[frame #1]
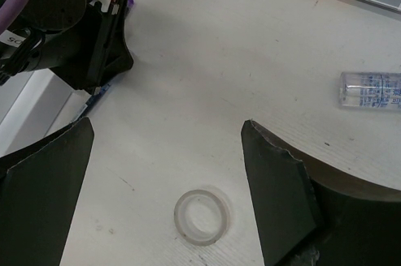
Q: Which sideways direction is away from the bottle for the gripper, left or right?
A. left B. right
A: A.
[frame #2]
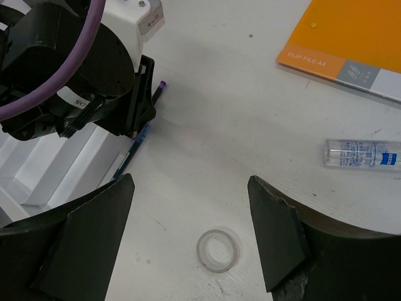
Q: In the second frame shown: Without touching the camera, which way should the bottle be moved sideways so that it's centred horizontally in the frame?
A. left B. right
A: A.
